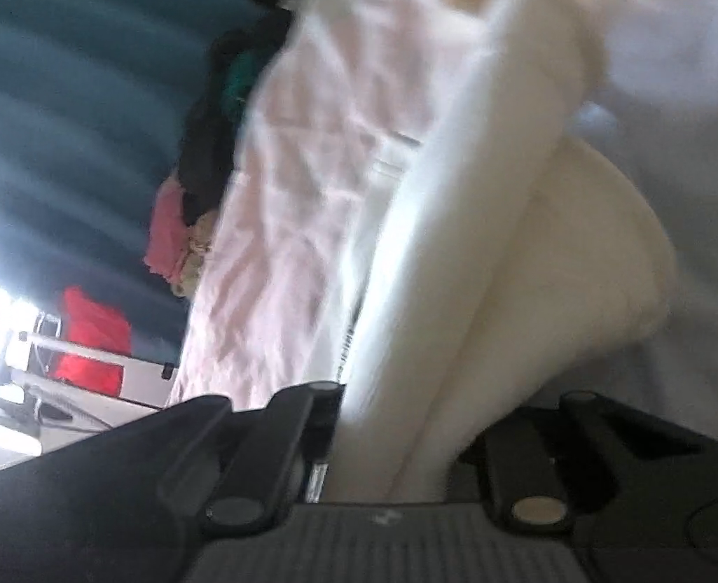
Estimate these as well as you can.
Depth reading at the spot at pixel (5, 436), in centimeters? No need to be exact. 166
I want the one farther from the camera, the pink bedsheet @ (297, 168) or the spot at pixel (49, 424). spot at pixel (49, 424)
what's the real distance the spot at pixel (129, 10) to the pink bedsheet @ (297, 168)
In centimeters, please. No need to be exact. 127
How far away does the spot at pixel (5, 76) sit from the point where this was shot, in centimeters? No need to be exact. 121
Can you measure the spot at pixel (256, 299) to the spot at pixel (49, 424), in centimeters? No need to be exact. 173
